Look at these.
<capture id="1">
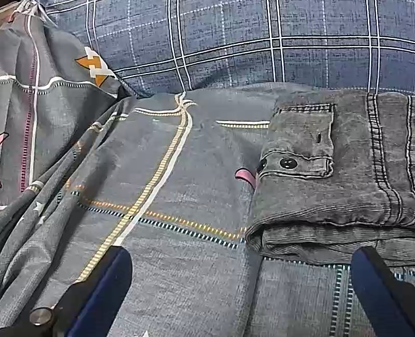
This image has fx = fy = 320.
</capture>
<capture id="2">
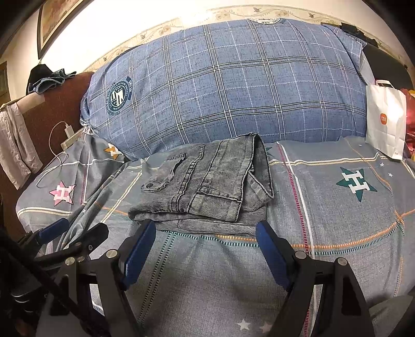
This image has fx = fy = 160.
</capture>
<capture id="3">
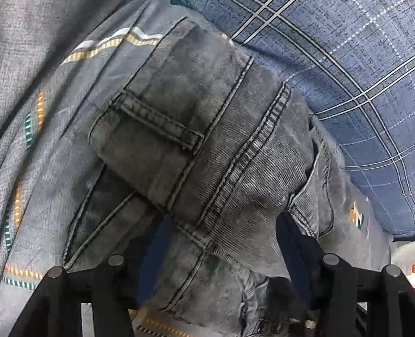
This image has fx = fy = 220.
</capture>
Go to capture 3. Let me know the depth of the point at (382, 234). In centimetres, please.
48.9

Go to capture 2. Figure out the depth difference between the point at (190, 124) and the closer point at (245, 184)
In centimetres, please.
24.2

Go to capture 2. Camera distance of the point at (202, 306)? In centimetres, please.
15.4

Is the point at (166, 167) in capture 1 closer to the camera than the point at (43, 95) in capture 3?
nope

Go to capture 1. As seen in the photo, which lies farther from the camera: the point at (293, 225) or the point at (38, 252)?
point at (38, 252)

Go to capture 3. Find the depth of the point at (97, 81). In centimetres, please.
14.0

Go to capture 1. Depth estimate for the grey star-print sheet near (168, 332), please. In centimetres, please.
21.3

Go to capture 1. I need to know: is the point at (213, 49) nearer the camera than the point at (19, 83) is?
nope

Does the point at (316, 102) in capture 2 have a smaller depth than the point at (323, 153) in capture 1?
nope

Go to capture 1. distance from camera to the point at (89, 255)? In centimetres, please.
27.5

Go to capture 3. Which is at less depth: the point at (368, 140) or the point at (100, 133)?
point at (100, 133)

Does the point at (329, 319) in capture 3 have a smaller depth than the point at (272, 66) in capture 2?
yep

